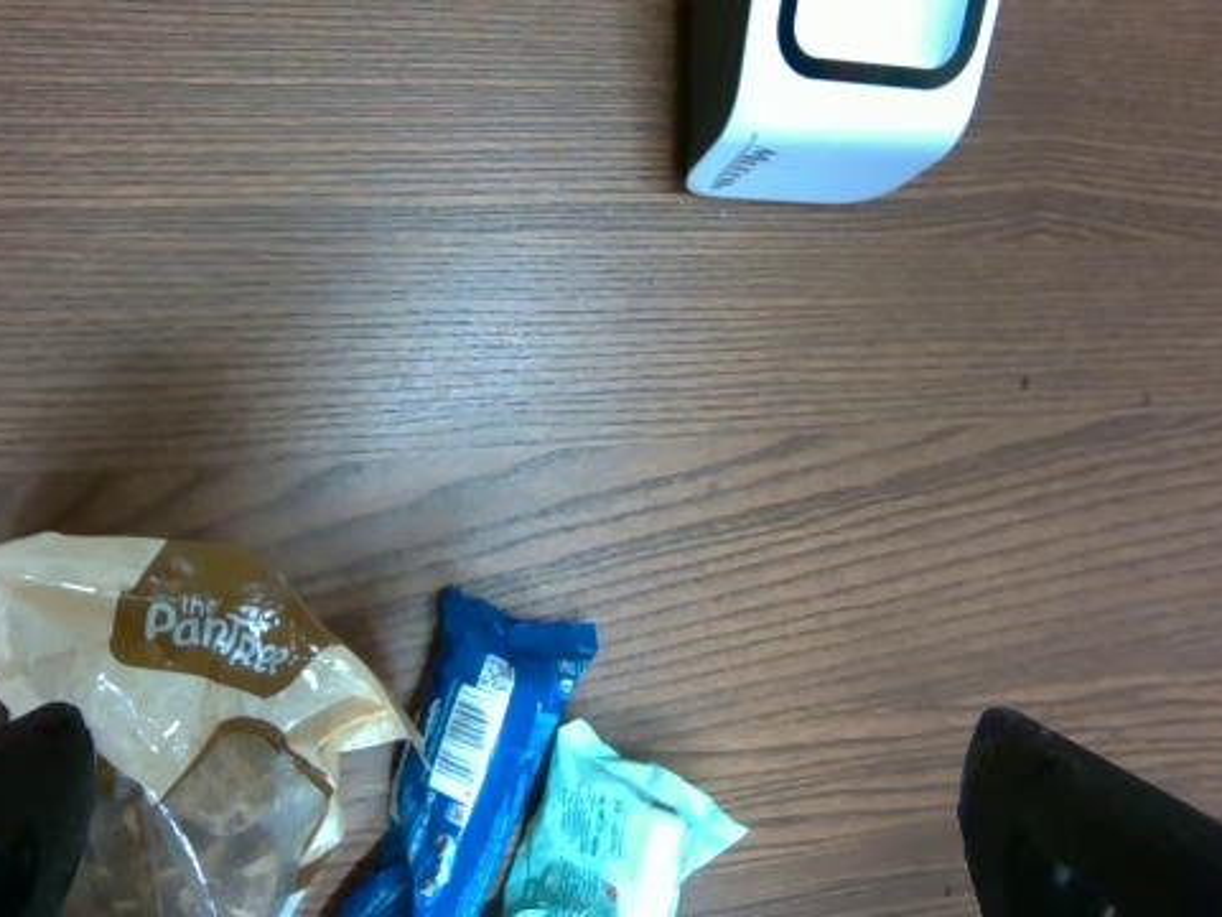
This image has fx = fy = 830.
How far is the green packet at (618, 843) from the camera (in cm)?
29.2
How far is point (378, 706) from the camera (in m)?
0.28
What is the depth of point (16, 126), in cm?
27.4
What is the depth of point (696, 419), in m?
0.33
